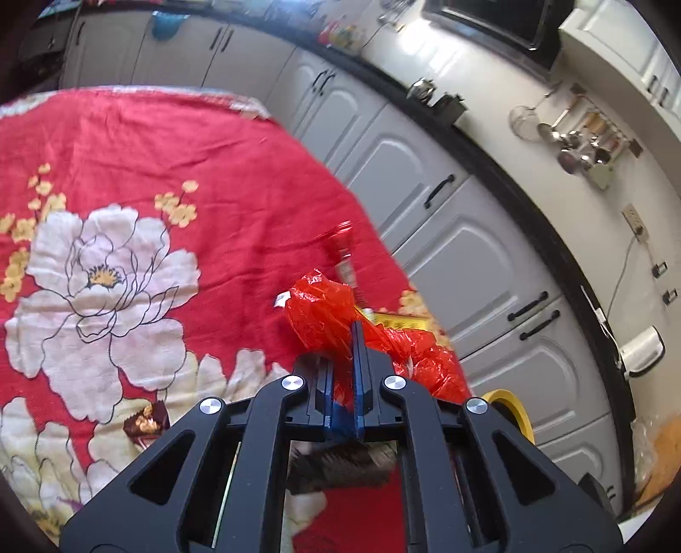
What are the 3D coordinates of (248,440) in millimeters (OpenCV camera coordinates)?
(-22, 42, 52)

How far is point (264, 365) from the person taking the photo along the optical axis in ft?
0.554

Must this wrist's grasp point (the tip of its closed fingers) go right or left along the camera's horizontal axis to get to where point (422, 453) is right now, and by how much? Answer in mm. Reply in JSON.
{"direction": "right", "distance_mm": 20}

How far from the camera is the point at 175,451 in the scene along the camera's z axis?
0.154ft

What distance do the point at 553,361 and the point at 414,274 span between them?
1.612ft

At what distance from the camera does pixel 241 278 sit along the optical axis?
199 millimetres

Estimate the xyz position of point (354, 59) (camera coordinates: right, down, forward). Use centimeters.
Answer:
(6.1, -91.4, 86.0)

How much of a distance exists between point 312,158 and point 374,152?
525 millimetres

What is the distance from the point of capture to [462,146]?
58.5cm

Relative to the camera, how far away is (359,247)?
305mm

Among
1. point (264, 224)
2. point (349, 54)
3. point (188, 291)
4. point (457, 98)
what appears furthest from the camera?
point (457, 98)

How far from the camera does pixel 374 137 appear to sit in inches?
32.08

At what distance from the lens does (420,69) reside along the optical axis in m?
1.137

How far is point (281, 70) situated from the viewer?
113.9 cm

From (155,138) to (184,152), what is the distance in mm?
49

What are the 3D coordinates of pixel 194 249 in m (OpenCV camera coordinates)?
(-0.118, -0.017, 0.189)

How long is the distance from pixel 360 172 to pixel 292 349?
2.653ft

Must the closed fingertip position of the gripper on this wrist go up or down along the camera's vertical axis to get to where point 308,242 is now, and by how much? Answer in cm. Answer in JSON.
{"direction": "up", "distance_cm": 6.4}

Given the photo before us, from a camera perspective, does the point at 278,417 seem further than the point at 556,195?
No

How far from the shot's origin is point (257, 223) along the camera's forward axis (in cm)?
24.4

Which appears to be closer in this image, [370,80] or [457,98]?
[370,80]

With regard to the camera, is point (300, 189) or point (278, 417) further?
point (300, 189)

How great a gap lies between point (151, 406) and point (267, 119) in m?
0.474

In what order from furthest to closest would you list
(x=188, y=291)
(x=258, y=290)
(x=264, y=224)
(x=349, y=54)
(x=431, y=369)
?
(x=349, y=54) → (x=264, y=224) → (x=258, y=290) → (x=188, y=291) → (x=431, y=369)

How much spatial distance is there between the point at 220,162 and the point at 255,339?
215mm

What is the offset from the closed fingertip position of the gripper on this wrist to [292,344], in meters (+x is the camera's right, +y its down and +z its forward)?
(-0.036, 0.021, 0.062)

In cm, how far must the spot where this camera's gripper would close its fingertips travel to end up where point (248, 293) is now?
9.8
